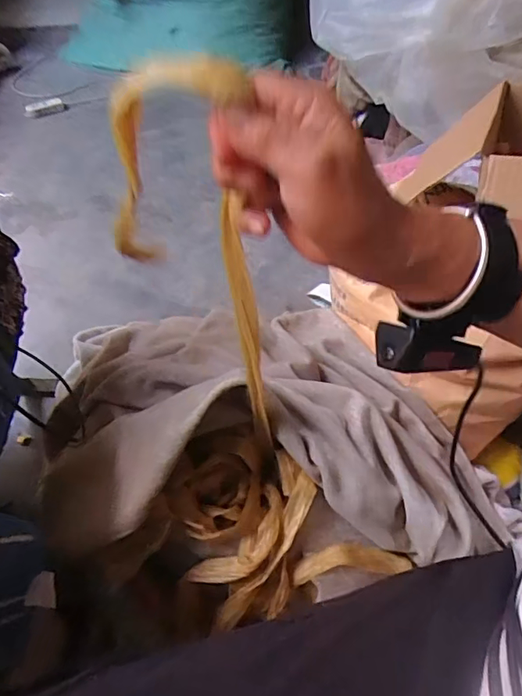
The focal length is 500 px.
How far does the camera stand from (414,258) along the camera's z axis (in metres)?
0.26

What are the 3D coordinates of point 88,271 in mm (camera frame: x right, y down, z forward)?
(-397, -176, 1147)

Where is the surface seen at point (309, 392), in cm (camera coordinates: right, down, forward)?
(5.7, 5.2, 57.9)

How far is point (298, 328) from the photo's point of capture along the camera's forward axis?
2.557 ft

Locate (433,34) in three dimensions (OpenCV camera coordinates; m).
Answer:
(0.321, -0.583, 0.927)

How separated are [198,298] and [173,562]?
0.63m

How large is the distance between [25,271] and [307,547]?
2.846 ft

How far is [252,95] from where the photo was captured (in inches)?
8.96

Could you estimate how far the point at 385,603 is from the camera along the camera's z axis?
0.32m

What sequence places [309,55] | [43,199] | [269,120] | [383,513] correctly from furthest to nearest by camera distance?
[309,55] → [43,199] → [383,513] → [269,120]

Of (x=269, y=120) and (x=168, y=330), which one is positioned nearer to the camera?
(x=269, y=120)

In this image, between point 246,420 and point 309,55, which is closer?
point 246,420

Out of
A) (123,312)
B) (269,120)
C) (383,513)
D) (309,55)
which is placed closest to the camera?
(269,120)

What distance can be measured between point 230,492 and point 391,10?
0.94 m

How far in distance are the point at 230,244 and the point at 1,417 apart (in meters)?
0.36

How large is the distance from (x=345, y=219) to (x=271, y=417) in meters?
0.31

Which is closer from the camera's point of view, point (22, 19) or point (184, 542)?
point (184, 542)

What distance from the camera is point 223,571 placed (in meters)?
0.53

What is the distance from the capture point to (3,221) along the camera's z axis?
120.5cm

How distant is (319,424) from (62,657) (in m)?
0.37

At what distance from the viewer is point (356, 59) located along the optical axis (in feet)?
3.35

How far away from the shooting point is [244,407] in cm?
54.0

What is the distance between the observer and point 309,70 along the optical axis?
1882 mm
